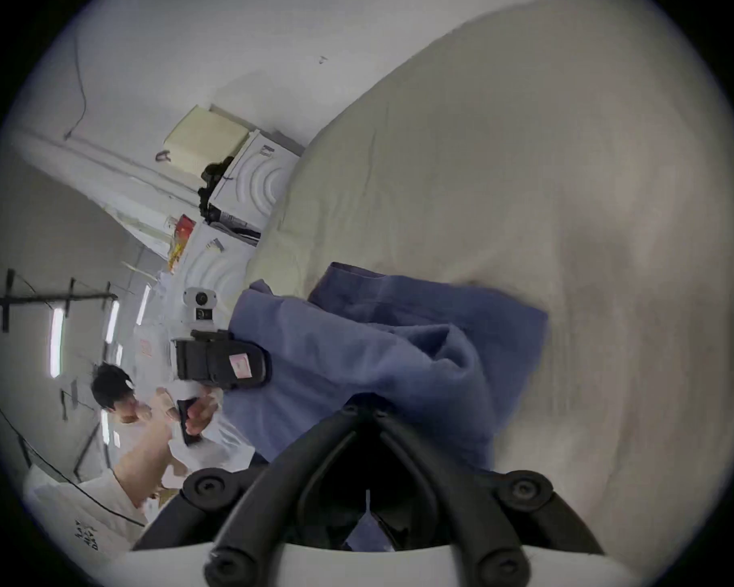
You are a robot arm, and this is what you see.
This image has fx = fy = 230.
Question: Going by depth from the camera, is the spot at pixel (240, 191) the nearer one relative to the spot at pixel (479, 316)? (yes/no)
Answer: no

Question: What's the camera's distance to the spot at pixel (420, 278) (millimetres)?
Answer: About 180 millimetres from the camera.

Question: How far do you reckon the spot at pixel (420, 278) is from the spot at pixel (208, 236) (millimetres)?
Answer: My estimate is 1150 millimetres.

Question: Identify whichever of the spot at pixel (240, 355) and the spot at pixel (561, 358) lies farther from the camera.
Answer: The spot at pixel (240, 355) is deeper.

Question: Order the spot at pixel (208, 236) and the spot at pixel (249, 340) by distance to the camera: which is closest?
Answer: The spot at pixel (249, 340) sits closer.

